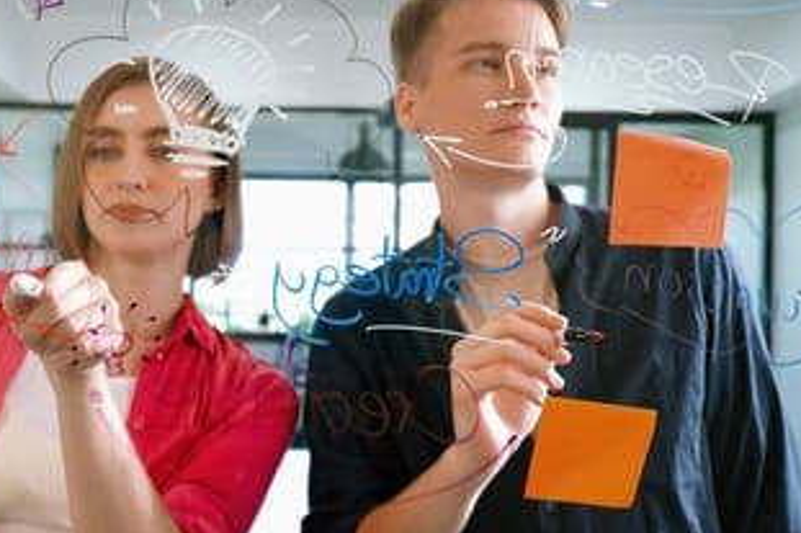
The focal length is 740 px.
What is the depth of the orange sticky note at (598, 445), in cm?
56.2
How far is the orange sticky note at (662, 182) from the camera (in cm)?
55.6
